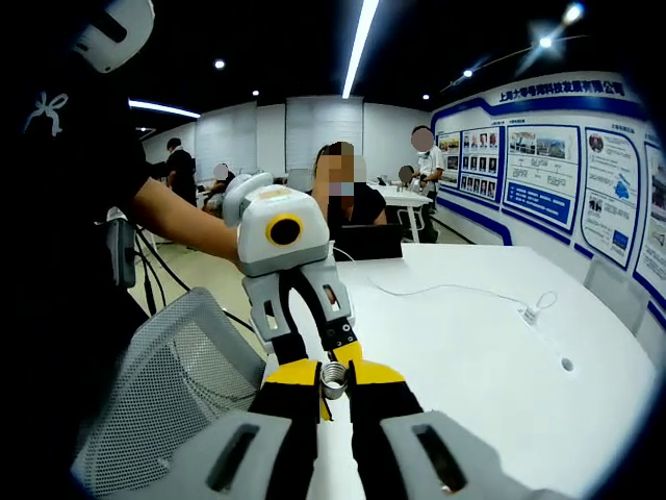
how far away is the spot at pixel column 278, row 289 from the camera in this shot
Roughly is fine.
Around 18 centimeters
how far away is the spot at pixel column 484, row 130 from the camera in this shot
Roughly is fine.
Around 226 centimeters
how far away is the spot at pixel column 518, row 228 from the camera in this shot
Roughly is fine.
Around 195 centimeters
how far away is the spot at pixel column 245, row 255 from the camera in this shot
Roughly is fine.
Around 16 centimeters
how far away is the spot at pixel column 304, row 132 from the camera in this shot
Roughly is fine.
Around 410 centimeters
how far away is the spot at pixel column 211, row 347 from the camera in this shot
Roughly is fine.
Around 25 centimeters
